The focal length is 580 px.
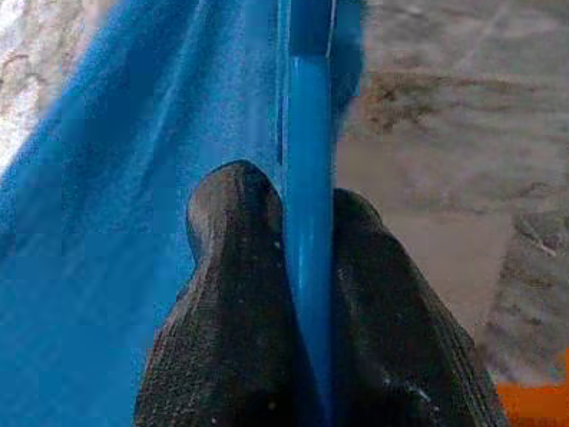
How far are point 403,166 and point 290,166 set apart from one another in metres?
0.985

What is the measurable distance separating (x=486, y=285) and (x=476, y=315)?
0.060m

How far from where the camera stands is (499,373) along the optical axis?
0.924 metres

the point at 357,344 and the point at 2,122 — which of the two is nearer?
the point at 357,344

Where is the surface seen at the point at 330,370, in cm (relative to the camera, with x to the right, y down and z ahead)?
(0.5, 1.6, 6.2)

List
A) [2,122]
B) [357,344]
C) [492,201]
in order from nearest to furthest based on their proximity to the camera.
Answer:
[357,344]
[2,122]
[492,201]

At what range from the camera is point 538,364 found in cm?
95.5

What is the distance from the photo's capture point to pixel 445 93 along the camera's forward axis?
1.145 meters

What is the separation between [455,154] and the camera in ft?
3.566

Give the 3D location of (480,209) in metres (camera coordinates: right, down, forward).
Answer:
(0.343, -0.006, 1.050)

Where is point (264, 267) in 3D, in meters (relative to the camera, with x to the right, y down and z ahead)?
(-0.002, 0.006, 0.068)

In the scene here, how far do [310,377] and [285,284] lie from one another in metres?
0.011

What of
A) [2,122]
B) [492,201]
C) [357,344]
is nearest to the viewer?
[357,344]

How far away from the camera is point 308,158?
0.074 m

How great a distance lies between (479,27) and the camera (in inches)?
50.03

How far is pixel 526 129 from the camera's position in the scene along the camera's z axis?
3.868ft

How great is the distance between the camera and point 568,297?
103.1 centimetres

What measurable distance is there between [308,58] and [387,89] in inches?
41.73

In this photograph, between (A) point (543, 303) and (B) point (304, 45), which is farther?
(A) point (543, 303)

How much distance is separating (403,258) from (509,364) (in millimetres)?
956

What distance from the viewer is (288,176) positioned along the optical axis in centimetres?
7.3
